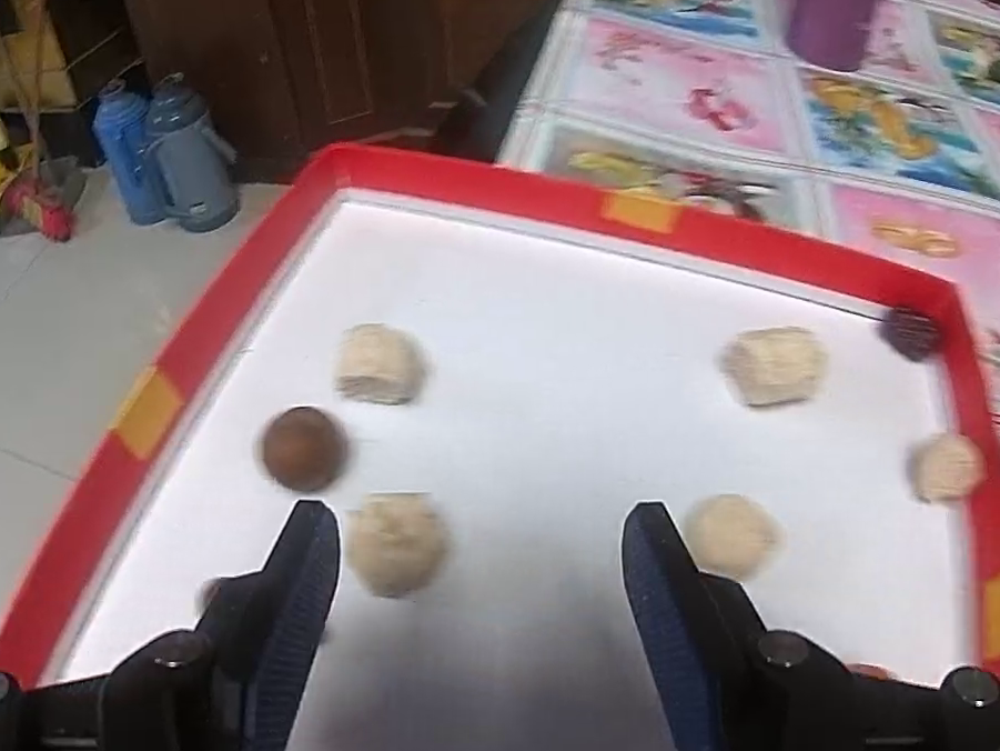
A vertical partition drawn in the image halfway between the dark date and the brown ball splits the picture in two. Which part holds the brown ball: left or right? left
To put the dark date on the opposite side of the brown ball in the camera's view, should it be moved right or left? left
If someone blew on the red-rimmed white tray at x=810, y=256 from the side facing away from the middle of the photo, which way would it drift in the image, left or right? left
Discarding the one that sits higher in the picture, which of the dark date or the brown ball is kept? the brown ball
